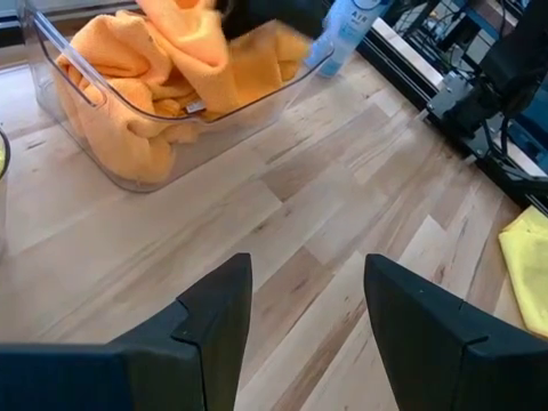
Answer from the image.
In the left-right direction, how far is the orange towel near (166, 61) from the fingers?
(a) right by 9.9 centimeters (b) left by 9.9 centimeters
b
what's the forward distance to the orange towel from the fingertips along the gripper's pointing direction
(a) 21.4 centimeters (b) 9.8 centimeters (c) 4.5 centimeters (d) 46.8 centimeters
a
